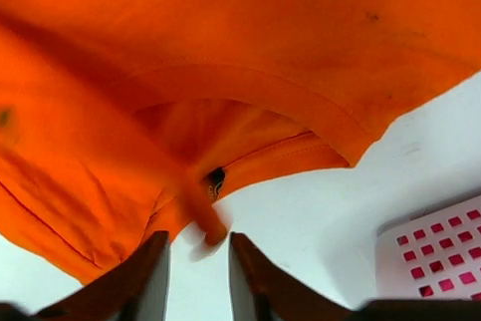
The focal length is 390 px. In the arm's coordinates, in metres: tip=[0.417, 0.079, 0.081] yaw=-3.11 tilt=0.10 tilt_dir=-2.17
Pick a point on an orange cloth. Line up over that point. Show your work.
Orange cloth: pixel (69, 84)
Going straight down, the gripper lands at: (190, 124)
Error right in the picture: about -0.053 m
Error up in the picture: about 0.030 m
Picture right, in the arm's axes = (cos(yaw), sin(yaw)) = (cos(-3.11), sin(-3.11)) = (-1.000, -0.032)
Picture up, in the arm's axes = (-sin(yaw), cos(yaw)) = (0.032, -1.000)
Move = error right * picture right + error up * picture up = -0.053 * (-1.000, -0.032) + 0.030 * (0.032, -1.000) = (0.054, -0.028) m
New position = tip + move = (0.417, 0.079) + (0.054, -0.028) = (0.471, 0.051) m
Distance to move = sqrt(0.054^2 + (-0.028)^2) = 0.061 m
Lined up before moving (within 0.02 m)? 0.061 >= 0.02, so no
